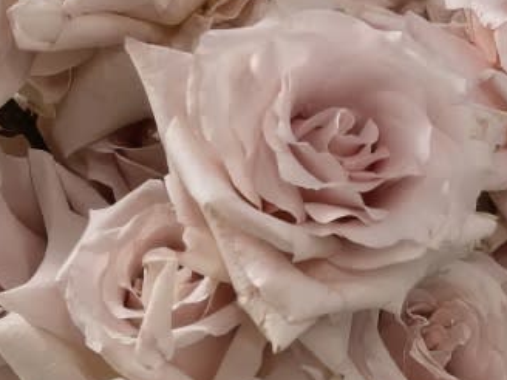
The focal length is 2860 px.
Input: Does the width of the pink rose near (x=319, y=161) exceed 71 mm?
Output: Yep
